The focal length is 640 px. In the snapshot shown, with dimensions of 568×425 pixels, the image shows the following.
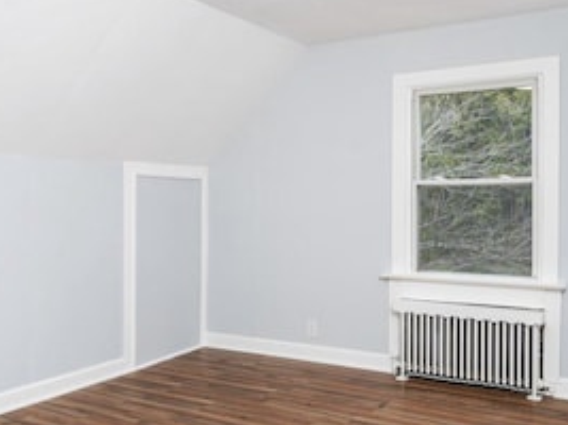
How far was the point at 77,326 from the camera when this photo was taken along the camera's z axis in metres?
4.39

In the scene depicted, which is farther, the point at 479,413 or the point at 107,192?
the point at 107,192

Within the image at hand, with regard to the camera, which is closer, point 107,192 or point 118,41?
point 118,41

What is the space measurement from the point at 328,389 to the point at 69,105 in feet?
8.18

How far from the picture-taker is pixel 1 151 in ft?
12.6

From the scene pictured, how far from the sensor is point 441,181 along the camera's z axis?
464cm

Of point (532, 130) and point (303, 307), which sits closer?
point (532, 130)

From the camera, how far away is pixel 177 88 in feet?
14.6

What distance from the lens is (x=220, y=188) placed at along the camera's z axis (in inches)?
216

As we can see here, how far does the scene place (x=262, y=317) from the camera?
5.31 meters

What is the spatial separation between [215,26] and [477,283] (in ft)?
8.11

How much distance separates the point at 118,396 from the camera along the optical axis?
4210mm

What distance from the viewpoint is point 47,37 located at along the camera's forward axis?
11.1ft

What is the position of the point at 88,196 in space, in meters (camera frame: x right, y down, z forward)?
(-1.36, -0.11, 4.44)

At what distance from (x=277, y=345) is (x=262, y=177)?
1377 millimetres

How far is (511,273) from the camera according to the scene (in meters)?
4.41

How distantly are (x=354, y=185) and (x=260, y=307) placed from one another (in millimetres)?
1298

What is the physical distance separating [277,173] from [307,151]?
12.4 inches

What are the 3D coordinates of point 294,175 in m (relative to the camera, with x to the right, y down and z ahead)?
(0.08, -0.30, 5.14)

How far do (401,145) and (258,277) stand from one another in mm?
1603

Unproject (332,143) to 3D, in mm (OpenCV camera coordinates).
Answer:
(378, -539, 4972)
